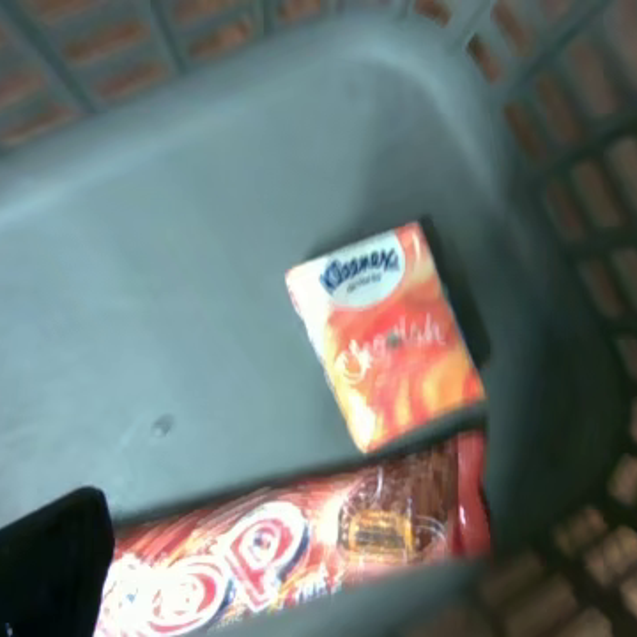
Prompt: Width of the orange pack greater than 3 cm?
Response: yes

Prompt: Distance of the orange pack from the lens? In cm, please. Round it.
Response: 21 cm

